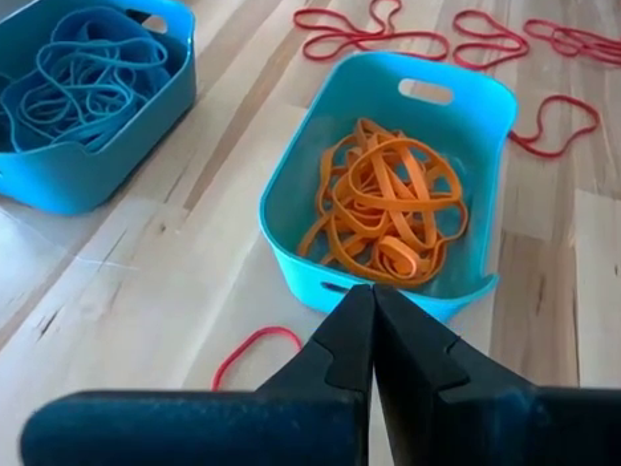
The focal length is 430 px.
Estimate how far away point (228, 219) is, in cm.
25.1
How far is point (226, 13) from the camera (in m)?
0.384
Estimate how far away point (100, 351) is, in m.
0.203
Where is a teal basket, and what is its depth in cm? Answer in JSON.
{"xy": [60, 178], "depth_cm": 21.5}
